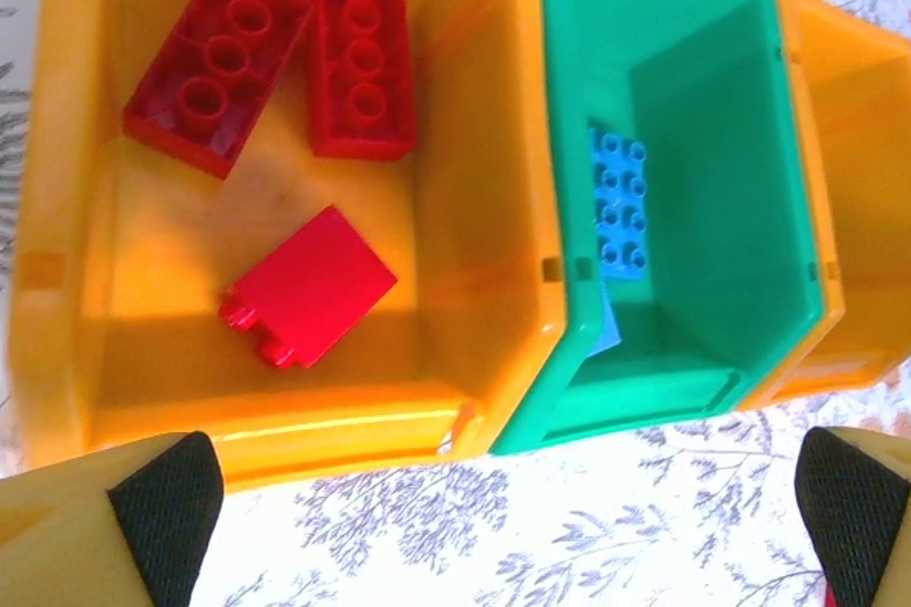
> How much space is there between your fingertips and the blue brick at pixel (x=617, y=155)?
[1] 9.5 cm [2] 19.0 cm [3] 13.5 cm
2
